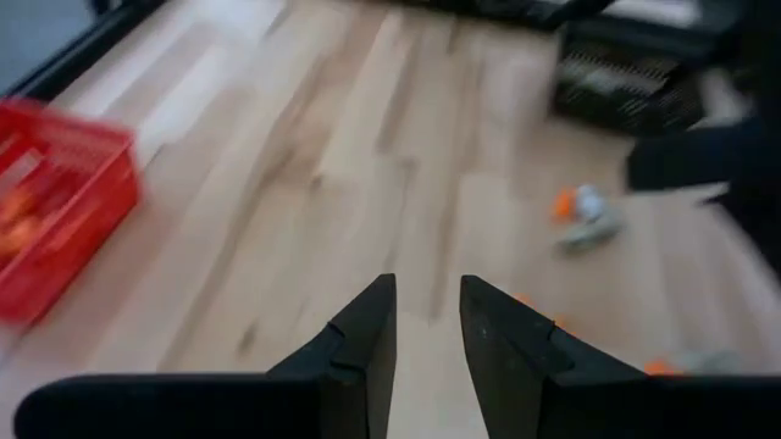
Relative to the jaws, the side-to-side position of the red basket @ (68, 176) is 28.2 cm left.
The forward distance from the fingertips along the approach axis to the red basket is 22.2 cm.
